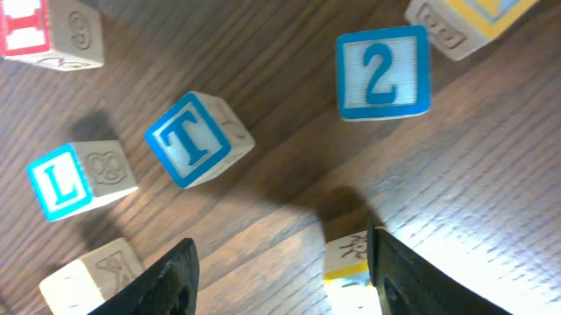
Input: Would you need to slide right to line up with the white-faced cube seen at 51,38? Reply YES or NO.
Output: NO.
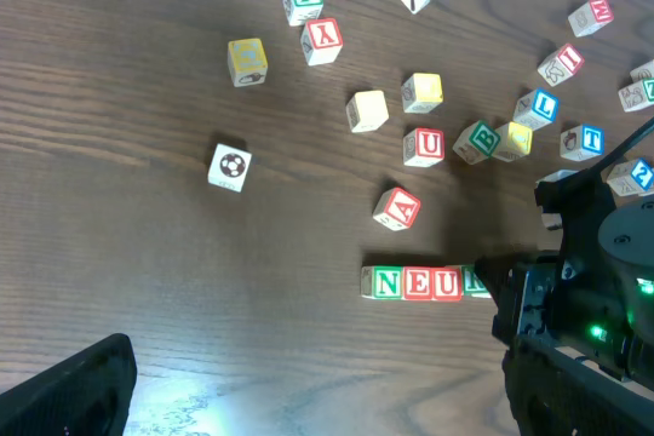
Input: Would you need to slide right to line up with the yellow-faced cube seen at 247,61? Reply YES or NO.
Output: NO.
